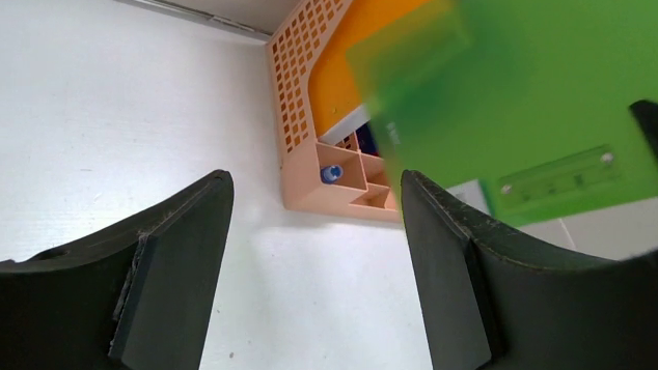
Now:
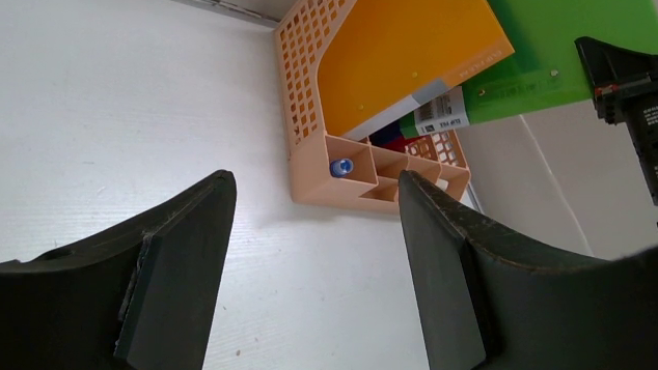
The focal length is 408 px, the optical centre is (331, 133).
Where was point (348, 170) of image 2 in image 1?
[338, 176]
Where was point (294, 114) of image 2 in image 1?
[285, 124]
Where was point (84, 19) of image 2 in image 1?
[82, 33]
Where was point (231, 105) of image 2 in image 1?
[225, 115]
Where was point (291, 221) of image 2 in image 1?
[283, 227]
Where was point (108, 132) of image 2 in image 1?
[105, 140]
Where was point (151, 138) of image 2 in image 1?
[146, 146]
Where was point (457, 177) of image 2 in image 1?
hidden
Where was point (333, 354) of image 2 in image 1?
[326, 358]
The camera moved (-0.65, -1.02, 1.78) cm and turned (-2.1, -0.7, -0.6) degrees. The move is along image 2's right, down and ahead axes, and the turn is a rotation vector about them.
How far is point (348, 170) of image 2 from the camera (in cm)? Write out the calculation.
Same point in image 1: (338, 176)
Lens distortion: small
Without the rotation = (338, 176) rotated by (2.1, 0.7, 0.6) degrees = (343, 161)
Disparity in y = 161 − 170 = -9 px, too small to triangulate
Estimated depth ≈ 49.6 cm
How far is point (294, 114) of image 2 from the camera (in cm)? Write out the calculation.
Same point in image 1: (285, 124)
Lens distortion: small
Without the rotation = (285, 124) rotated by (2.1, 0.7, 0.6) degrees = (290, 109)
Disparity in y = 109 − 114 = -5 px, too small to triangulate
Estimated depth ≈ 61.1 cm
